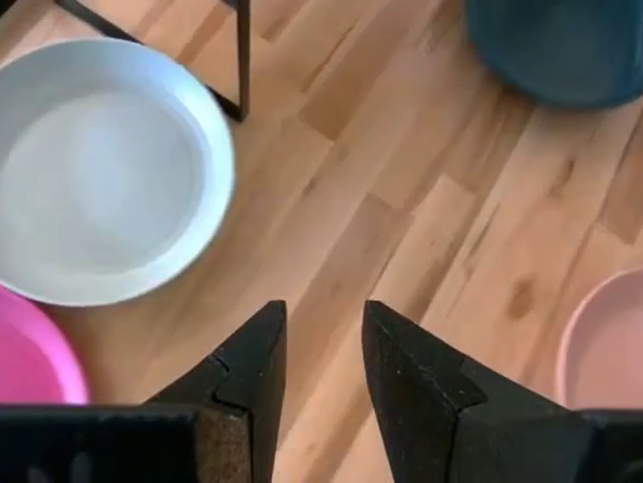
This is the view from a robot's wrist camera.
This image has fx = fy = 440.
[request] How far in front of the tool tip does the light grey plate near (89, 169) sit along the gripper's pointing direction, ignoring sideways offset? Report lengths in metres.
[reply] 0.23 metres
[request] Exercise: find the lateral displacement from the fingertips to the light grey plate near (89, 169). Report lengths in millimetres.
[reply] 162 millimetres left
